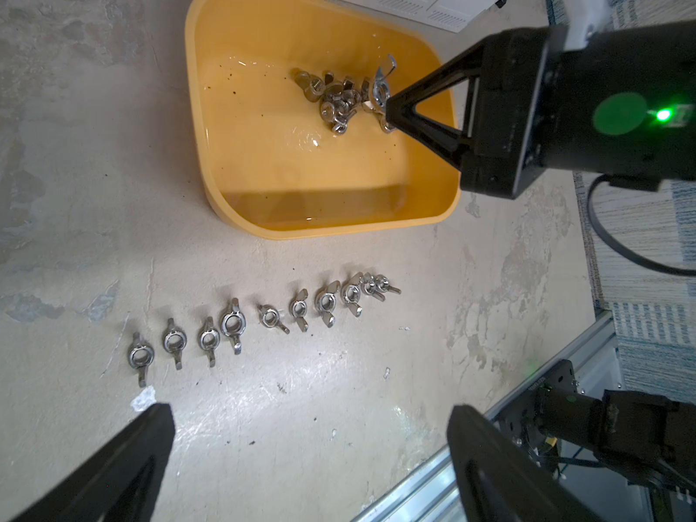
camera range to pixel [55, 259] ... 0.168 m.
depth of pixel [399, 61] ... 0.284 m.
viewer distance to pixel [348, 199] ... 0.296 m.
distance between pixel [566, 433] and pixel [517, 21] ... 0.590 m.
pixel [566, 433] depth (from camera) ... 0.436 m.
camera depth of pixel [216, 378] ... 0.221 m.
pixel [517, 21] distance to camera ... 0.506 m.
